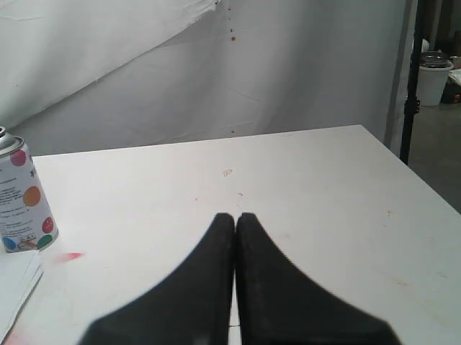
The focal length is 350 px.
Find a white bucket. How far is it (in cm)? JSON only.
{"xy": [431, 78], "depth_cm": 222.6}
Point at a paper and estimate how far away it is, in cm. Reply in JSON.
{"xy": [21, 271], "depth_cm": 39.5}
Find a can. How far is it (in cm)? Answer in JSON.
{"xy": [27, 224], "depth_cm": 41.2}
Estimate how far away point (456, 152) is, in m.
1.77
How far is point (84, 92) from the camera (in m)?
0.89
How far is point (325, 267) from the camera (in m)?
0.37
